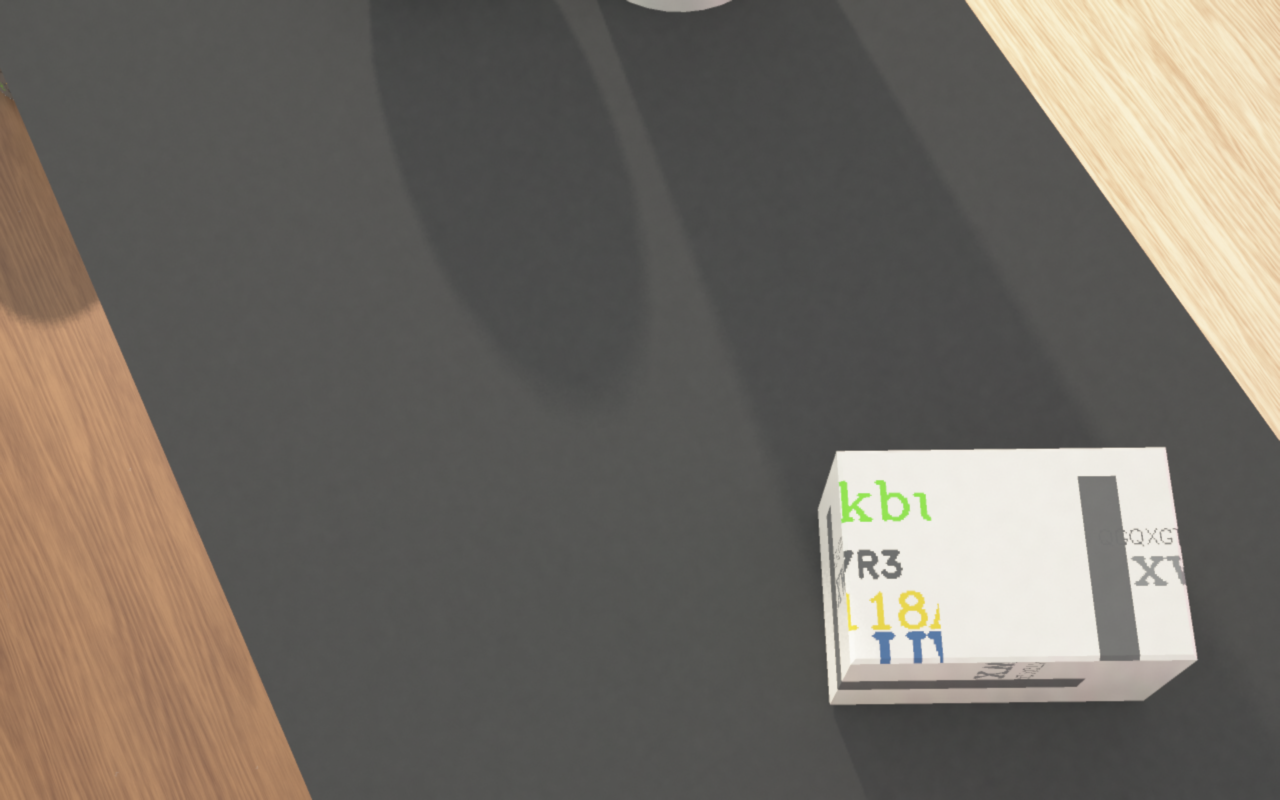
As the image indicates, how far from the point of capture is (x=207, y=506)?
0.329m

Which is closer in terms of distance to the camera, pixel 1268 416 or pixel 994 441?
pixel 994 441

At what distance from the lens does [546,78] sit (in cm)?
37.0

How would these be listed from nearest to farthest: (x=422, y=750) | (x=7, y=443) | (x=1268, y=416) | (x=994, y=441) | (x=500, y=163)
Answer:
(x=422, y=750)
(x=994, y=441)
(x=500, y=163)
(x=7, y=443)
(x=1268, y=416)

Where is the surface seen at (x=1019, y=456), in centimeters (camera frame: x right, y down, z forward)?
(7.0, 1.0, 29.7)

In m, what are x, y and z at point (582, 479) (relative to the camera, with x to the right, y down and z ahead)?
(-0.012, 0.016, 0.332)

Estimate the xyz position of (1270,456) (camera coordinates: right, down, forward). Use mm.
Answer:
(130, 12, 334)

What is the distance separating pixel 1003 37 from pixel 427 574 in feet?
5.116

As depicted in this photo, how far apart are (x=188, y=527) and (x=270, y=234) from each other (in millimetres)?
529

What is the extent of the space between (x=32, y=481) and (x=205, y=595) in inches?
4.58

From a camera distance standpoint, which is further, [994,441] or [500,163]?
[500,163]

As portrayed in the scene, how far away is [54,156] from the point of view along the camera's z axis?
0.361 m

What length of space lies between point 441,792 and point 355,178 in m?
0.137

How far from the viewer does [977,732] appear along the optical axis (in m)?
0.312

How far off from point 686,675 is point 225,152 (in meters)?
0.156

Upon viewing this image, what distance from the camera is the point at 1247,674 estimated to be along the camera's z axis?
316 mm

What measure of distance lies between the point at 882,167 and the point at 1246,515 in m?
0.107

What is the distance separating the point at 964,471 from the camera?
0.972 ft

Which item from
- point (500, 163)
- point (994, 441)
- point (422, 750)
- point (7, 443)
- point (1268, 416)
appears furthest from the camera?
point (1268, 416)

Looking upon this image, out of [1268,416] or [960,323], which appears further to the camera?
[1268,416]

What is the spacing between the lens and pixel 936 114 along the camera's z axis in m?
0.366

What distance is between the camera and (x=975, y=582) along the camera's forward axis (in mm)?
288

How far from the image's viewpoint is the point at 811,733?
12.27 inches
